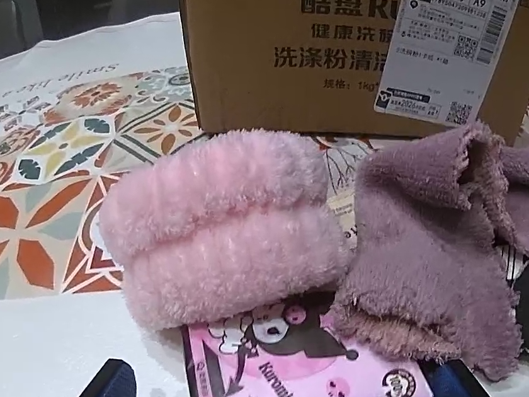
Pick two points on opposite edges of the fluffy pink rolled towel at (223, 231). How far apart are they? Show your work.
Physical span ≈ 5.2 cm
Opposite edges: (194, 144), (250, 309)
Span in pixels = √((250 - 194)² + (309 - 144)²) = 174 px
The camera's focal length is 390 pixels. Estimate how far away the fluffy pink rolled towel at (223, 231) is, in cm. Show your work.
Depth = focal length · physical span / span in pixels = 390 · 5.2 / 174 = 11.7 cm
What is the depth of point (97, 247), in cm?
18.4
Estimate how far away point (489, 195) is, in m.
0.13
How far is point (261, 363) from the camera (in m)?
0.11
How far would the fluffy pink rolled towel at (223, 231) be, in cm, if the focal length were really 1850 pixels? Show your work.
Depth = focal length · physical span / span in pixels = 1850 · 5.2 / 174 = 55.3 cm
